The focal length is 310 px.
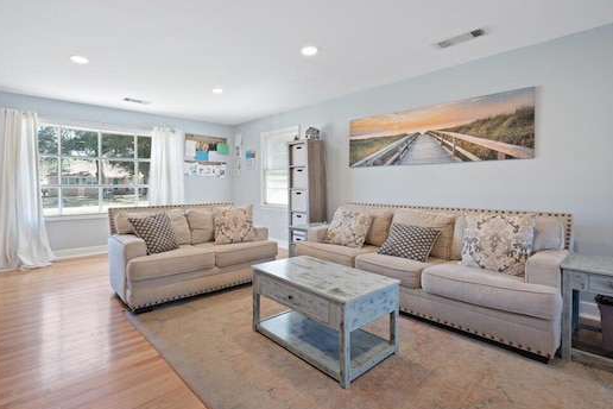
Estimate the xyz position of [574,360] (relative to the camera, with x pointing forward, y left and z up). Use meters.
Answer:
(2.25, -1.72, -1.00)

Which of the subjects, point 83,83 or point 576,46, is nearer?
point 576,46

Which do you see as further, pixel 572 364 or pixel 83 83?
pixel 83 83

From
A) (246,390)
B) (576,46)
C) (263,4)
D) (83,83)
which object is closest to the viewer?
(246,390)

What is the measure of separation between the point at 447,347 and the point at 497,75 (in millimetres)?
2628

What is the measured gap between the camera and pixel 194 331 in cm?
244

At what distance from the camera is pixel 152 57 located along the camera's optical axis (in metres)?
2.95

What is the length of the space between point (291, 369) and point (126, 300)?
1.71 m

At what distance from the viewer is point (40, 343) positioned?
218 centimetres

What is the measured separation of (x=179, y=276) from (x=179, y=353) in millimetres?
916

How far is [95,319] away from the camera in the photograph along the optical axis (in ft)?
8.50

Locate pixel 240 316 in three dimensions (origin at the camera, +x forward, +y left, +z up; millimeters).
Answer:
(2717, 586, -963)

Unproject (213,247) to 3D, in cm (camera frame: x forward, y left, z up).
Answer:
(330, 102, -46)

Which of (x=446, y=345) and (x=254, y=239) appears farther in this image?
(x=254, y=239)

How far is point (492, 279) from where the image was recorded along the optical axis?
2.37 metres

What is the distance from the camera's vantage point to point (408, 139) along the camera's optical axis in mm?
3907

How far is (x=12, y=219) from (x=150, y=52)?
321cm

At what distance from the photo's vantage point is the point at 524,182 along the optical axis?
3.17 metres

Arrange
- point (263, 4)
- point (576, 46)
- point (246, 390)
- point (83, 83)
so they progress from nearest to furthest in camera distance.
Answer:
point (246, 390)
point (263, 4)
point (576, 46)
point (83, 83)

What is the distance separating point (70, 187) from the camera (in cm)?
463

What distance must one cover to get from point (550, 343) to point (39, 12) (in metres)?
4.21

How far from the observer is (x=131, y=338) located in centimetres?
231

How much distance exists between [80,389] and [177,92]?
3.56 metres
